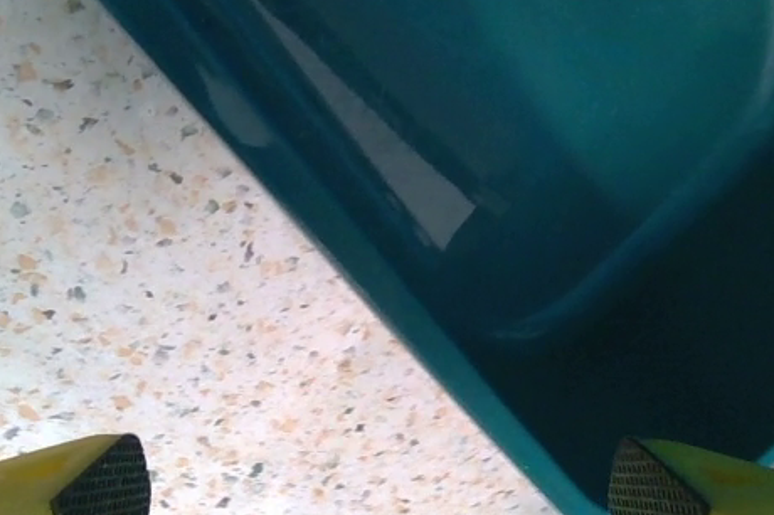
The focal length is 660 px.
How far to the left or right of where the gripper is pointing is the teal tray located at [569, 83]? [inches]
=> It comes to 1.8in right.
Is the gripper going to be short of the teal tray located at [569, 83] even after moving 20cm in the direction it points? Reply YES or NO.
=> NO
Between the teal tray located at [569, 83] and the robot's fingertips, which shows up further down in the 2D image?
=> The robot's fingertips are further down in the 2D image.
